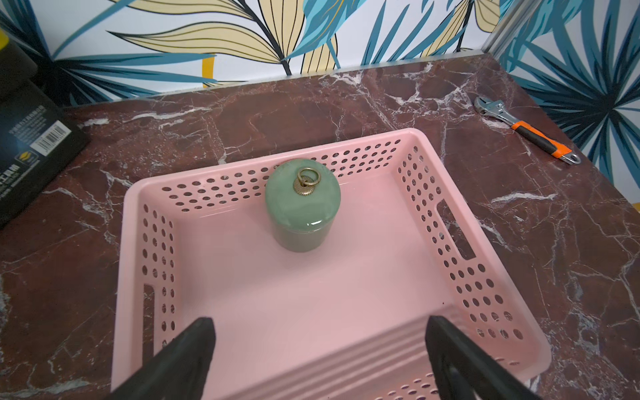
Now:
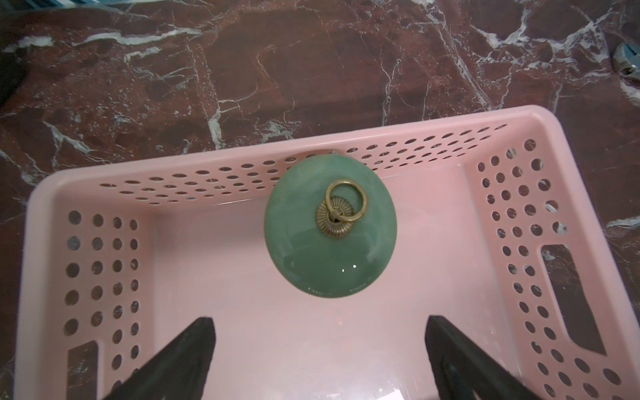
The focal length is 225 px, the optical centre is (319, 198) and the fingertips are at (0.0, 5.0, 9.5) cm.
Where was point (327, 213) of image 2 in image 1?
[299, 182]
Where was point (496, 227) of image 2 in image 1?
[415, 205]
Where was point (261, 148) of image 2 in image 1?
[259, 159]
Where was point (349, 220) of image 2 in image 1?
[311, 184]
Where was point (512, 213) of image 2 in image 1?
[419, 192]
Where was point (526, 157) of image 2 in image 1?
[416, 156]
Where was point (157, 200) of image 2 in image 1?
[188, 206]
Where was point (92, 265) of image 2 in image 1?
[153, 239]
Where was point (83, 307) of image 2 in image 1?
[149, 261]
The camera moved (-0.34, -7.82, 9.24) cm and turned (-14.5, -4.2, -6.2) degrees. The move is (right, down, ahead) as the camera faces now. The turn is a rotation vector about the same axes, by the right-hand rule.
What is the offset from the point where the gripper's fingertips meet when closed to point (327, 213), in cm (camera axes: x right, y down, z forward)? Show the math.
In image 1: (299, 182)
Lens distortion: small
Corrected for the turn = (299, 182) rotated by (14.5, 4.2, 6.2) degrees = (320, 121)
Disparity in y = 121 − 213 = -92 px
Pixels from centre = 121 − 198 = -77 px
Depth = (focal length × move down − pixels from centre × move ahead) ÷ disparity = (225 × (-7.82) − (-77) × 9.24) ÷ (-92) = (-1759.5 − (-711.48)) ÷ (-92) = -1048.02 ÷ (-92) = 11.4 cm
Right of the camera = (x − centre x) × depth ÷ focal length = (327 − 319) × 11.4 ÷ 225 = 0.4 cm
Down from the camera = (y − centre y) × depth ÷ focal length = (213 − 198) × 11.4 ÷ 225 = 0.8 cm
From the fingertips = (right, down, depth) − fingertips = (0.4, 0.8, 11.4) − (0.0, 5.0, 9.5) = (0.4, -4.2, 1.9) cm
Between the fingers? no
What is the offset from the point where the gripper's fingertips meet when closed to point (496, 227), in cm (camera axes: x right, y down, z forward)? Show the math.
In image 1: (415, 205)
Lens distortion: small
Corrected for the turn = (415, 205) rotated by (14.5, 4.2, 6.2) degrees = (439, 159)
Disparity in y = 159 − 227 = -68 px
Pixels from centre = 159 − 198 = -39 px
Depth = (focal length × move down − pixels from centre × move ahead) ÷ disparity = (225 × (-7.82) − (-39) × 9.24) ÷ (-68) = (-1759.5 − (-360.36)) ÷ (-68) = -1399.14 ÷ (-68) = 20.6 cm
Right of the camera ≈ 16.3 cm
Down from the camera ≈ 2.5 cm
From the fingertips = (right, down, depth) − fingertips = (16.3, 2.5, 20.6) − (0.0, 5.0, 9.5) = (16.3, -2.5, 11.1) cm
Between the fingers? no
